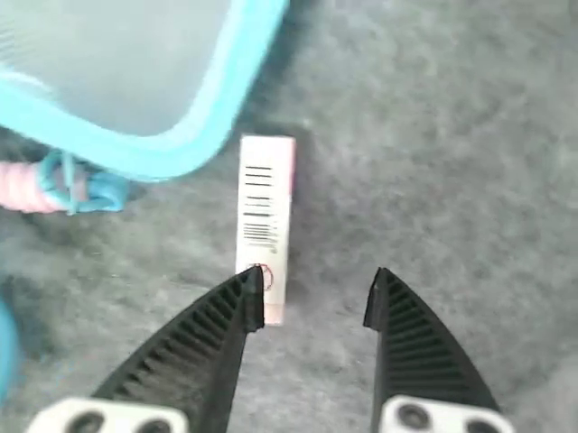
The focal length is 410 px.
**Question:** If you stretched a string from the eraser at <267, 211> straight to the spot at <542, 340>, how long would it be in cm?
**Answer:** 11.2

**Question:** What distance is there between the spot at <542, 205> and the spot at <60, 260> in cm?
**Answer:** 17.2

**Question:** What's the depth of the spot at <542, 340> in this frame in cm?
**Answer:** 15.1

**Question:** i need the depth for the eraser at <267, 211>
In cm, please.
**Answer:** 13.2

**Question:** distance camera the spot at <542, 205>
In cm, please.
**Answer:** 14.4

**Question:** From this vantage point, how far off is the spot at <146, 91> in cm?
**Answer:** 13.9

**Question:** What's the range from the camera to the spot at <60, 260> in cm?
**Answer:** 14.8

